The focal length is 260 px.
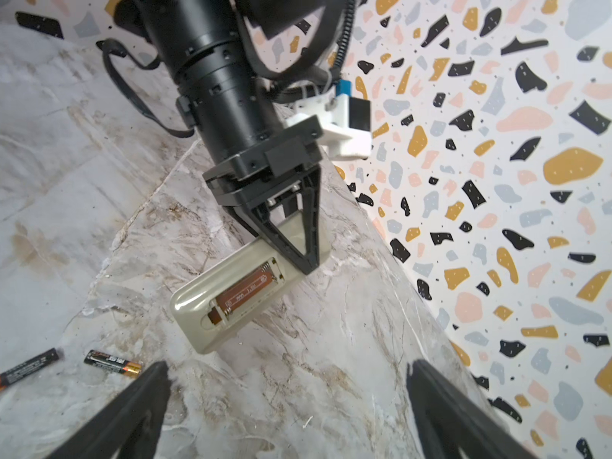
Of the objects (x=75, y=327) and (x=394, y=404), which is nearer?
(x=75, y=327)

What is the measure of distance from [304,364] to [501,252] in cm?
44.9

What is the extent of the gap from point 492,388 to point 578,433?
120 mm

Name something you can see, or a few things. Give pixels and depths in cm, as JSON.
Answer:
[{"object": "beige remote", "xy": [207, 318], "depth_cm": 17.3}]

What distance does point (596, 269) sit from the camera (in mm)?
453

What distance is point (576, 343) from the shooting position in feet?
1.555

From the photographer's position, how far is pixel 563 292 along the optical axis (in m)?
0.480

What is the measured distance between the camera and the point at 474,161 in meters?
0.546

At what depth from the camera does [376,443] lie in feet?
1.079

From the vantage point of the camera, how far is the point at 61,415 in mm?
183

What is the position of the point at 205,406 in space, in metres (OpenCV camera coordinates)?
(-0.096, 0.158, 0.241)

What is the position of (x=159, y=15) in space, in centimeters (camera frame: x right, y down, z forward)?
(-8.4, -11.4, 14.1)

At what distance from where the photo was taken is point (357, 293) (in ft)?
1.544

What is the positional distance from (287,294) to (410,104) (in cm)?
50.6

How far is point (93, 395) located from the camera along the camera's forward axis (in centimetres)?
19.9

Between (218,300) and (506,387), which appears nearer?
(218,300)

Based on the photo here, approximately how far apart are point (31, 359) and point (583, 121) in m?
0.755

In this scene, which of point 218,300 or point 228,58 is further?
point 218,300
